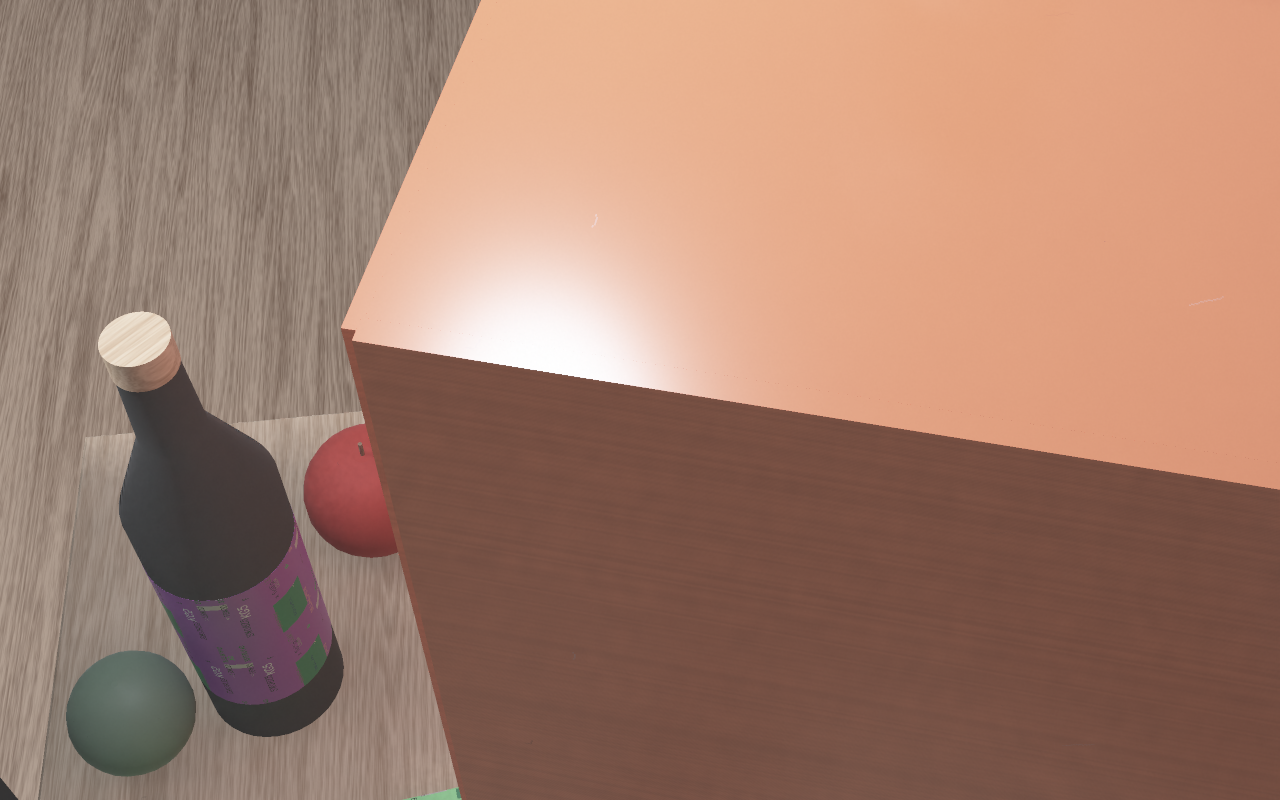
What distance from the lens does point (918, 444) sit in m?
0.304

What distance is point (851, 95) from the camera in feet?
1.182

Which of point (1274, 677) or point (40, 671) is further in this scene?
point (40, 671)

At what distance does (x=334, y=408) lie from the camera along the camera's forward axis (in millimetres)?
2031

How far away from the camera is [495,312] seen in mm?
321

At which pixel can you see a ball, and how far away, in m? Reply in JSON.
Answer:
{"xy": [131, 713], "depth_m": 0.808}

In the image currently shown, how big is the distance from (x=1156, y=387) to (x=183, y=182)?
214.9 cm

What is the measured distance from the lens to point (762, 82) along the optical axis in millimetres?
363

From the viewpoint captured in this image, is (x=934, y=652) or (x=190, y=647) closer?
(x=934, y=652)

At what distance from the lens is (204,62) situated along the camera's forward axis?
8.037 ft

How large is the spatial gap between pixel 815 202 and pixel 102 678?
0.605m

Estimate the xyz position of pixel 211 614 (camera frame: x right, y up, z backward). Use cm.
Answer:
(-20.8, -10.4, -75.7)

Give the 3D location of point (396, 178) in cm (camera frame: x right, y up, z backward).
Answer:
(-35.7, 32.5, -228.8)

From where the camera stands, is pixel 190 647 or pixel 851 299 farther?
pixel 190 647

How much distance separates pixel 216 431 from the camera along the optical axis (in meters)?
0.706

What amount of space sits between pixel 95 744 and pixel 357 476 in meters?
0.198

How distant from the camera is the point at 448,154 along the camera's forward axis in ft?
1.148

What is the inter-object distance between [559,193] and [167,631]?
2.122 feet
